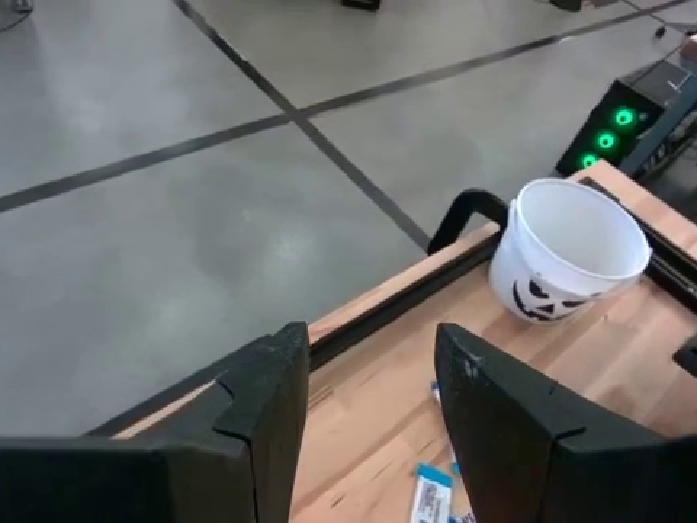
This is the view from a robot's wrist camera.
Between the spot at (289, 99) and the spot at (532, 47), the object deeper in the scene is the spot at (532, 47).
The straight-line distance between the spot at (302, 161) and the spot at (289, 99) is 0.5 m.
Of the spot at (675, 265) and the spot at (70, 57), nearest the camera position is the spot at (675, 265).
